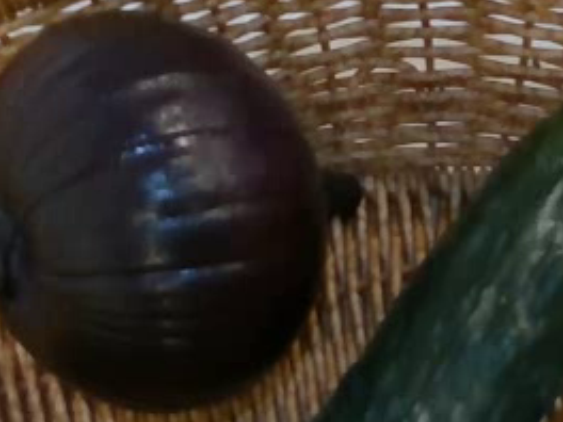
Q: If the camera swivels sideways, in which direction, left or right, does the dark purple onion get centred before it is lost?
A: Left.
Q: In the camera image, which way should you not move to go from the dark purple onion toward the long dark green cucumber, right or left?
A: Left.
